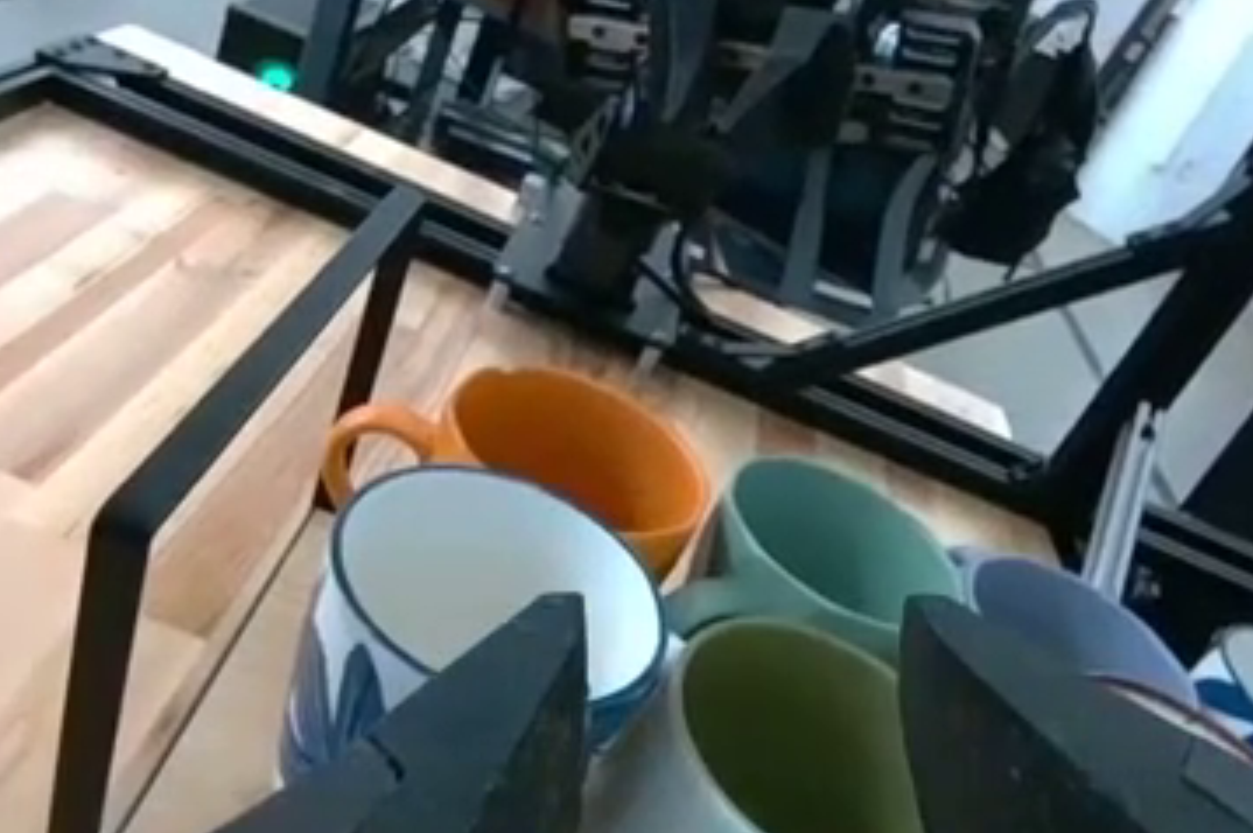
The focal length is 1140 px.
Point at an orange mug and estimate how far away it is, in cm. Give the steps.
Pixel: (544, 425)
Opposite edges: (344, 414), (713, 496)
Size in the image = √((713 − 344)² + (496 − 414)²) = 378 px
Real size ≈ 12.0 cm
Distance from the camera = focal length × real size / size in the image = 1140 × 12.0 / 378 = 36.2 cm
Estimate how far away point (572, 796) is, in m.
0.09
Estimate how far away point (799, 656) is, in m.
0.34
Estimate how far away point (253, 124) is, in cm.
77.6
